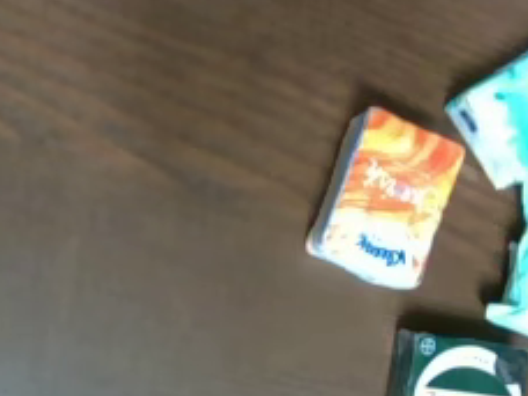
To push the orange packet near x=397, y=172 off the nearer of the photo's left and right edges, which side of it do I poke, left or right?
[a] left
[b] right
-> [a] left
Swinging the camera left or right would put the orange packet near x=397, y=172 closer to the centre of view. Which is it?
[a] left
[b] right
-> [b] right
